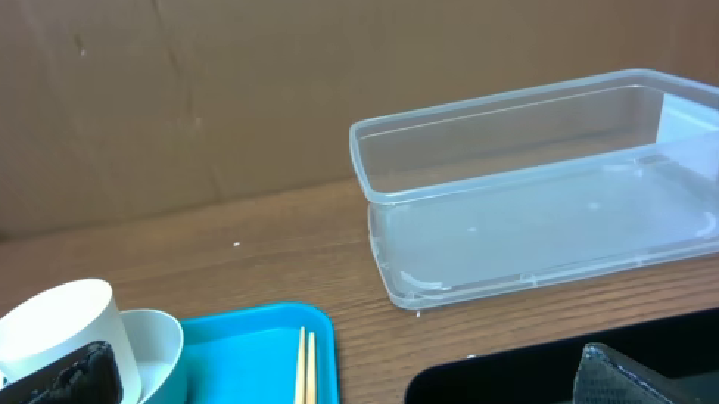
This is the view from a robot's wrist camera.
Suppose a detector swapped the horizontal pixel positions of the chopstick at pixel (305,392) and the cup at pixel (65,319), with x growing rightward. Would the x-value it gives the cup at pixel (65,319) be too large or too small?

too large

To shift a zoomed-in viewing window from the cup at pixel (65,319) over to the chopstick at pixel (305,392), would the window move right or left?

right

Within the frame, could more equal-width items be lined up side by side to the right of the bowl at pixel (153,329) than to its left?

yes

